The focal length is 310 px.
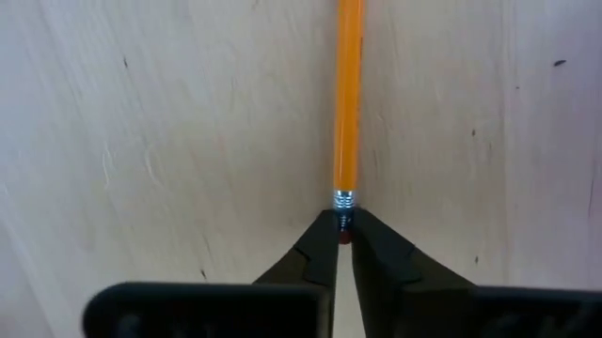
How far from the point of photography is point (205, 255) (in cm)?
10.1

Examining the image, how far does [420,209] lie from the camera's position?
0.092 m

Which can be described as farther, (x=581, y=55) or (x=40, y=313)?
(x=40, y=313)

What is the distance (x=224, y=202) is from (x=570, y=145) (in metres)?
0.101

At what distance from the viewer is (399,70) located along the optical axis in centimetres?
8.0

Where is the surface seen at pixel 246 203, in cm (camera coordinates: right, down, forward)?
(-1.8, 1.0, 9.4)

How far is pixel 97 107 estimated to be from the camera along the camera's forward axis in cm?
8.7

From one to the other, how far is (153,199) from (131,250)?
0.070 ft

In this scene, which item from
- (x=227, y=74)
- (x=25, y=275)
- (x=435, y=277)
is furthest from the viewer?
(x=25, y=275)

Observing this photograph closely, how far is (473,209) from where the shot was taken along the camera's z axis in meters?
0.091

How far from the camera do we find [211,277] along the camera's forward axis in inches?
4.06

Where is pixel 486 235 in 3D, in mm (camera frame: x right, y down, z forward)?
(57, 20, 94)

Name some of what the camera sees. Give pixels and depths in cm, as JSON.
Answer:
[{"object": "orange pencil", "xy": [348, 94], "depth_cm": 8.3}]

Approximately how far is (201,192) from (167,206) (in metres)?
0.012

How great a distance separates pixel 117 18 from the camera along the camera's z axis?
79mm

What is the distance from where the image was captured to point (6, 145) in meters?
0.091

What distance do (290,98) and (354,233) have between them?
4.2 centimetres

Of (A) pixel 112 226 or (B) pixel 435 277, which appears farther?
(A) pixel 112 226
